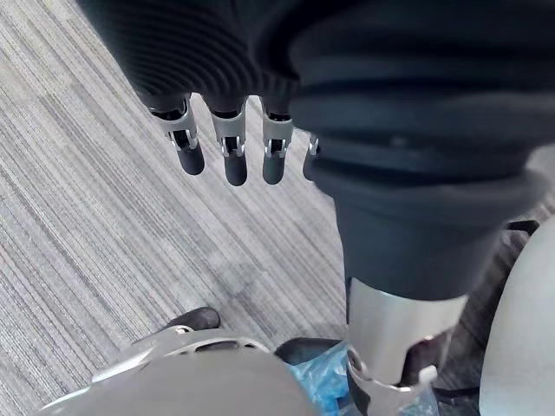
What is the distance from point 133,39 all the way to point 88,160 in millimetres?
614

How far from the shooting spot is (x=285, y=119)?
120 millimetres

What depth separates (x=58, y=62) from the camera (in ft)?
1.909

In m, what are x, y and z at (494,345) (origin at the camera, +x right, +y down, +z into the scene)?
(0.421, 0.259, 0.526)

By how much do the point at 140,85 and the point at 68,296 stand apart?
56.0cm

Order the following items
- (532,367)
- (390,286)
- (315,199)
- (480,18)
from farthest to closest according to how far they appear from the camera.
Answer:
(315,199) > (532,367) > (390,286) > (480,18)

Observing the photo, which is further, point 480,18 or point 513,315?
point 513,315

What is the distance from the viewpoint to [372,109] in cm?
5.1

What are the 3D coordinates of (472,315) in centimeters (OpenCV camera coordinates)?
(51.3, 27.4, 72.2)

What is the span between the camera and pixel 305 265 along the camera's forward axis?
62.9 cm

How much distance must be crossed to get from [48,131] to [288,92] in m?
0.684

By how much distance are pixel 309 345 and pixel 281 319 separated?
80 mm

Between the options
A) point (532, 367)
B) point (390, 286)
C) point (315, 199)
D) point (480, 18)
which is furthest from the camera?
point (315, 199)

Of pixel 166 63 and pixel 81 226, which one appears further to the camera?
pixel 81 226

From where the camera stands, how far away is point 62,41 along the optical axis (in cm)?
59.7

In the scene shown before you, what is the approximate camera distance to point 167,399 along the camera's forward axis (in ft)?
0.395

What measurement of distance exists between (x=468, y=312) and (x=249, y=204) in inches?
26.09

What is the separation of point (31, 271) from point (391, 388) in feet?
2.067

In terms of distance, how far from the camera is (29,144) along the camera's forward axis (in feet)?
1.719

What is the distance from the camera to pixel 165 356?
160 mm

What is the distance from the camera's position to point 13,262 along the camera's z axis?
1.543ft

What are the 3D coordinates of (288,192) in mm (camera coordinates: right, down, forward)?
(9, -59, 667)

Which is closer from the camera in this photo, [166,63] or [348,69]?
[348,69]
